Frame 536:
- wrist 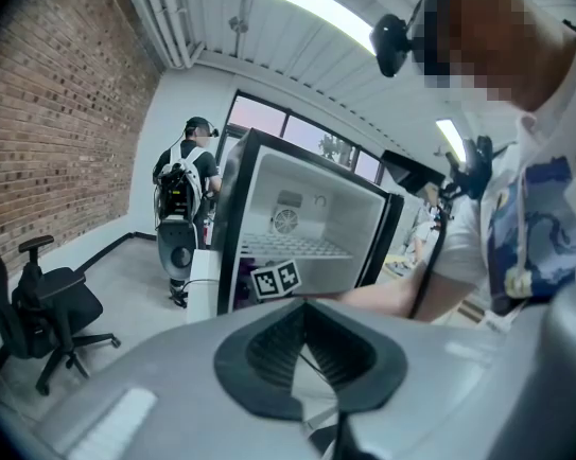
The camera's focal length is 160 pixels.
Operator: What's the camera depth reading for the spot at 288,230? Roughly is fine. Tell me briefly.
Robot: Somewhere near 49 centimetres.
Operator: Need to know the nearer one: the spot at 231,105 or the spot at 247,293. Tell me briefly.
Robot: The nearer one is the spot at 247,293.
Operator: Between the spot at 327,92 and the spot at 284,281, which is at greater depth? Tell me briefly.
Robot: My answer is the spot at 327,92.
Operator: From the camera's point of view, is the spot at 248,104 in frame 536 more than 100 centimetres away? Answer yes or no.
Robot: yes
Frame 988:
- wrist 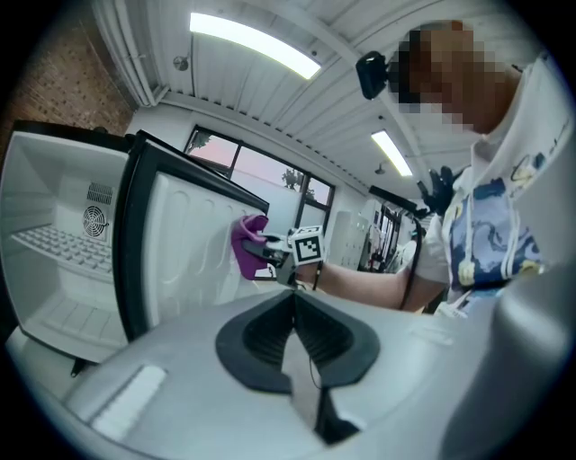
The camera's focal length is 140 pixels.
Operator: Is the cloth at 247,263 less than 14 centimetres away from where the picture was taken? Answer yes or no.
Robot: no
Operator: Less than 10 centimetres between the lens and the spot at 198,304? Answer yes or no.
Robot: no
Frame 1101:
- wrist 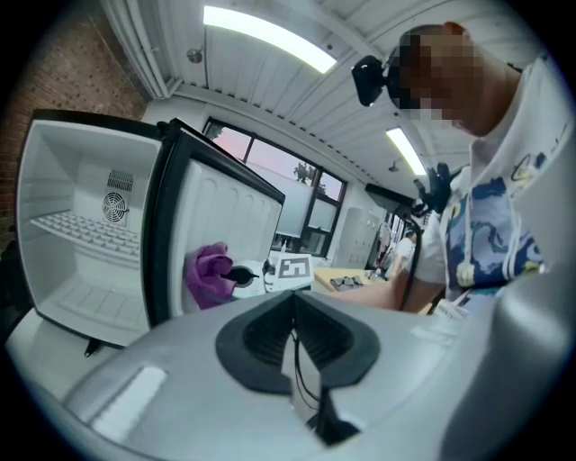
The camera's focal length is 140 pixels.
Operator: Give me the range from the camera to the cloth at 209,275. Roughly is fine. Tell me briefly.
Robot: Maybe 18 centimetres.
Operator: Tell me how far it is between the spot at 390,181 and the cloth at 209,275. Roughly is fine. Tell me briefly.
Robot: Roughly 388 centimetres.
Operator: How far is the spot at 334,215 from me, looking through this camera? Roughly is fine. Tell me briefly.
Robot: The spot at 334,215 sits about 316 centimetres away.
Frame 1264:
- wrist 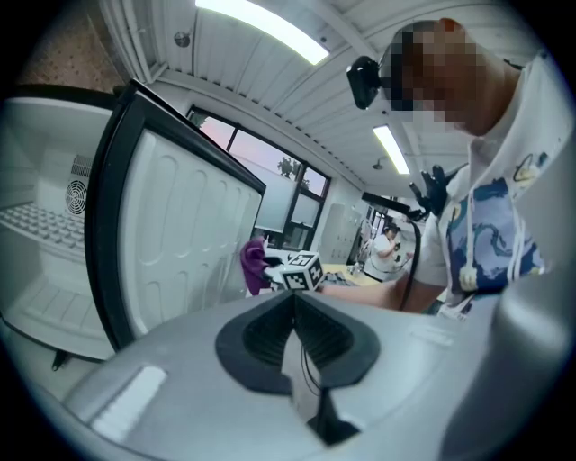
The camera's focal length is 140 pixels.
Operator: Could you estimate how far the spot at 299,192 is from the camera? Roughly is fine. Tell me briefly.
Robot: Around 284 centimetres.
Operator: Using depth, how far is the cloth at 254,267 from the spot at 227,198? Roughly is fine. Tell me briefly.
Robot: The distance is about 18 centimetres.
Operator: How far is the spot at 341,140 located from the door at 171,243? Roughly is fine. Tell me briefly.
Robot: Roughly 266 centimetres in a straight line.
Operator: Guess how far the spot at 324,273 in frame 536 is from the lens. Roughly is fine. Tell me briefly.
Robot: It's roughly 53 centimetres from the lens.
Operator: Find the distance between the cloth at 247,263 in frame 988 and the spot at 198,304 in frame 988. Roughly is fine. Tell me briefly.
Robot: The distance is about 15 centimetres.
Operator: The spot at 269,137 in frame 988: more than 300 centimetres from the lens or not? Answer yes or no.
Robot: no
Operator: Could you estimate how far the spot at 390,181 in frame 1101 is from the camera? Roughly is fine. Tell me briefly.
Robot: The camera is 279 centimetres from the spot at 390,181 in frame 1101.
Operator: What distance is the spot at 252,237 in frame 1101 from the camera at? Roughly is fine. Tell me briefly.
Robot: 35 centimetres, roughly.
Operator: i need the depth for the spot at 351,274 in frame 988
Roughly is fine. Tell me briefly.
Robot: It's about 31 centimetres away.
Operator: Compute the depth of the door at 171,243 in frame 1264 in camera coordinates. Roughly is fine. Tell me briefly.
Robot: Looks like 15 centimetres.
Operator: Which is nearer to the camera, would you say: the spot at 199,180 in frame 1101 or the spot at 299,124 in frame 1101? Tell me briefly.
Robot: The spot at 199,180 in frame 1101.
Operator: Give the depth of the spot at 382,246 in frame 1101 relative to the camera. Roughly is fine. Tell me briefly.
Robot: Depth: 337 centimetres.
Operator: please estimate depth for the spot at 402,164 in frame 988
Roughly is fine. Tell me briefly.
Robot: It's about 144 centimetres away.
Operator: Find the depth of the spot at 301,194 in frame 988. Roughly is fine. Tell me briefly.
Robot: Maybe 285 centimetres.
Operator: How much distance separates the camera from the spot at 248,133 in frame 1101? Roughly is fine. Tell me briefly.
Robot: Its depth is about 210 centimetres.
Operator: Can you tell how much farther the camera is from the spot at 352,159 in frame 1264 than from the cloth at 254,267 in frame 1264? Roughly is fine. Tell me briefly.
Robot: Something like 218 centimetres.
